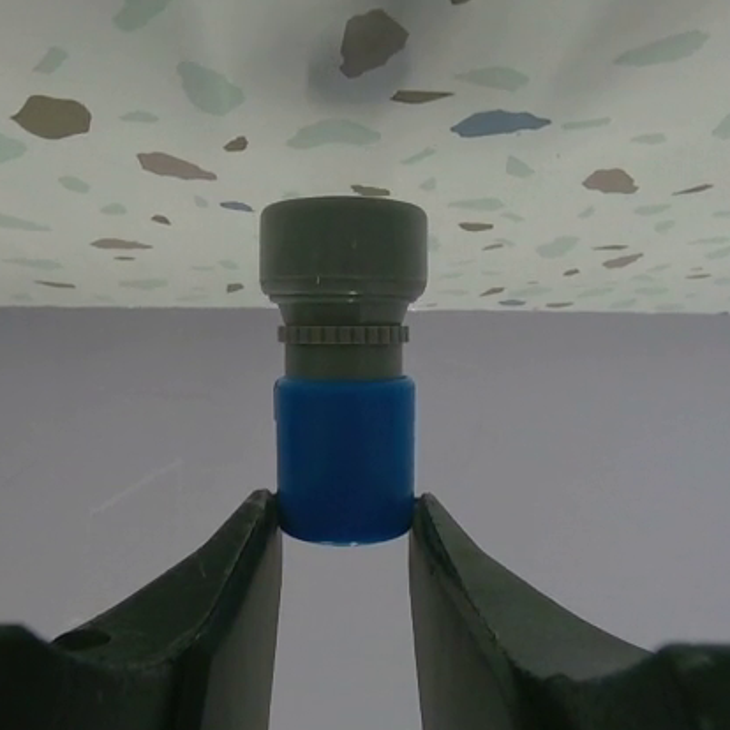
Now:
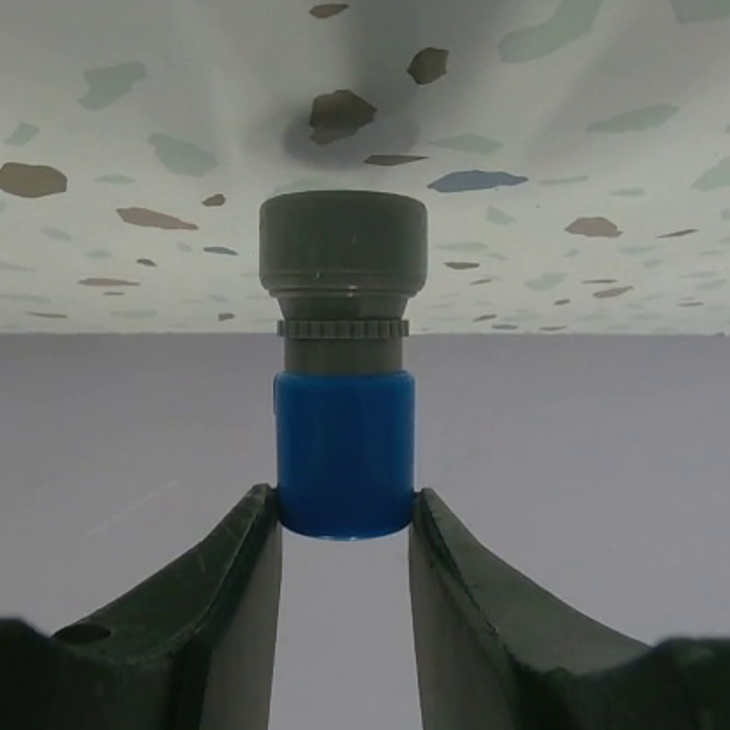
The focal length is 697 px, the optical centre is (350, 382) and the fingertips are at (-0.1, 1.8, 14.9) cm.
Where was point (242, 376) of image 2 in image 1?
[248, 353]
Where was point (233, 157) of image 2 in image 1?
[260, 92]
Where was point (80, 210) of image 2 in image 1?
[101, 155]
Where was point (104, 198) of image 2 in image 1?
[127, 140]
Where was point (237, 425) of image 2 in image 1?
[242, 403]
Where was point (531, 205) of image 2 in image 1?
[551, 154]
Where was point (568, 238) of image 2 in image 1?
[584, 195]
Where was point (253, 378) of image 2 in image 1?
[258, 358]
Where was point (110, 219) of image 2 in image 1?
[130, 166]
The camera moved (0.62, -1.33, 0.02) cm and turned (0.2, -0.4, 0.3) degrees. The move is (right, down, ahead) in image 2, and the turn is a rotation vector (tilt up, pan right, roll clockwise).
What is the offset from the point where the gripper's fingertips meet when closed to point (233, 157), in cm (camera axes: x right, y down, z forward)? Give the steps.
Same point in image 1: (260, 92)
Lens distortion: small
With the camera's turn undone = (260, 92) rotated by (-0.2, 0.4, -0.3) degrees = (264, 96)
Disparity in y = 96 − 157 = -61 px
Pixels from centre = 96 − 382 = -286 px
Depth = (focal length × move down − pixels from centre × move ahead) / disparity = (697 × (-1.33) − (-286) × 0.02) / (-61) = (-927.01 − (-5.72)) / (-61) = -921.29 / (-61) = 15.1 cm
Right of the camera = (x − centre x) × depth / focal length = (233 − 350) × 15.1 / 697 = -2.5 cm
Down from the camera = (y − centre y) × depth / focal length = (157 − 382) × 15.1 / 697 = -4.9 cm
Offset = (right, down, depth) − fingertips = (-2.5, -4.9, 15.1) − (-0.1, 1.8, 14.9) = (-2.4, -6.7, 0.2) cm
Between the fingers? no
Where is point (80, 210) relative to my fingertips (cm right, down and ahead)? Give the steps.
Same point in image 1: (101, 155)
Lens distortion: small
With the camera's turn undone = (101, 155) rotated by (-0.2, 0.4, -0.3) degrees = (106, 160)
Disparity in y = 160 − 210 = -50 px
Pixels from centre = 160 − 382 = -222 px
Depth = (focal length × move down − pixels from centre × move ahead) / disparity = (697 × (-1.33) − (-222) × 0.02) / (-50) = (-927.01 − (-4.44)) / (-50) = -922.57 / (-50) = 18.5 cm
Right of the camera = (x − centre x) × depth / focal length = (80 − 350) × 18.5 / 697 = -7.2 cm
Down from the camera = (y − centre y) × depth / focal length = (210 − 382) × 18.5 / 697 = -4.6 cm
Offset = (right, down, depth) − fingertips = (-7.2, -4.6, 18.5) − (-0.1, 1.8, 14.9) = (-7.1, -6.4, 3.6) cm
Between the fingers? no
